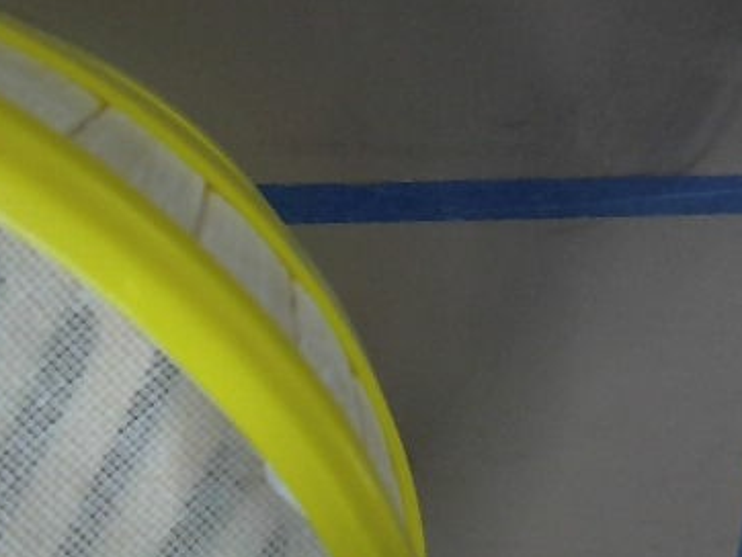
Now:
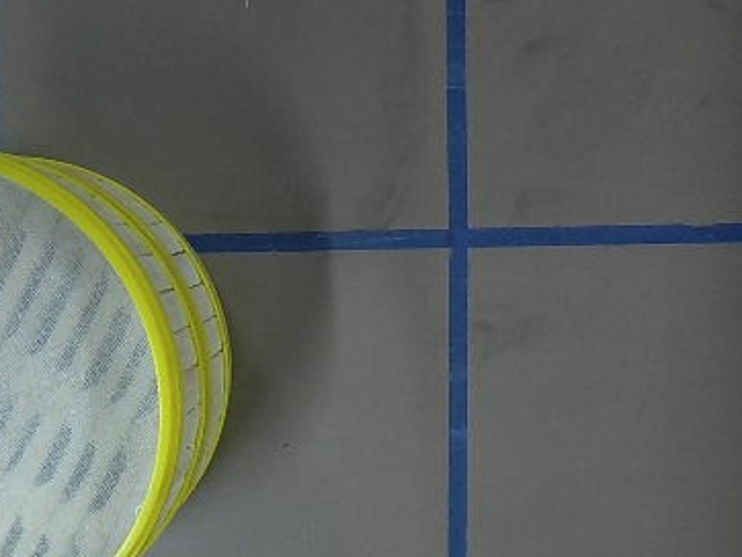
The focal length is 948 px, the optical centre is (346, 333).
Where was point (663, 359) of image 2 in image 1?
out of view
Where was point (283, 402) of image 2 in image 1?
[453, 501]
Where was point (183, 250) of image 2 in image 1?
[278, 232]
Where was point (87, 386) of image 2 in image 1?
out of view
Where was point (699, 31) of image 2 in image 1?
out of view
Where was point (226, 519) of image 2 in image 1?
out of view
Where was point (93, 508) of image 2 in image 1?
out of view
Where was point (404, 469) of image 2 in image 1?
out of view
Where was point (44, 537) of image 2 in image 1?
out of view
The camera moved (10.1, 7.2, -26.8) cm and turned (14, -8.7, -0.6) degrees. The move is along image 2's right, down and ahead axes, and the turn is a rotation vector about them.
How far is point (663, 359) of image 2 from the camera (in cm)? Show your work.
In image 1: out of view, so can't triangulate
Estimated depth ~ 49.4 cm
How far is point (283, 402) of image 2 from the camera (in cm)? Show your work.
In image 1: (453, 501)
Lens distortion: small
Corrected for the turn = (453, 501) rotated by (-14, 8.7, 0.6) degrees = (615, 768)
Shift in y = 768 - 402 = 366 px
Pixels from centre = 768 - 333 = 435 px
Depth = (focal length * move down - pixels from centre * move ahead) / shift = (948 * 7.2 - 435 * (-26.8)) / 366 = (6825.6 - (-11658)) / 366 = 18483.6 / 366 = 50.5 cm
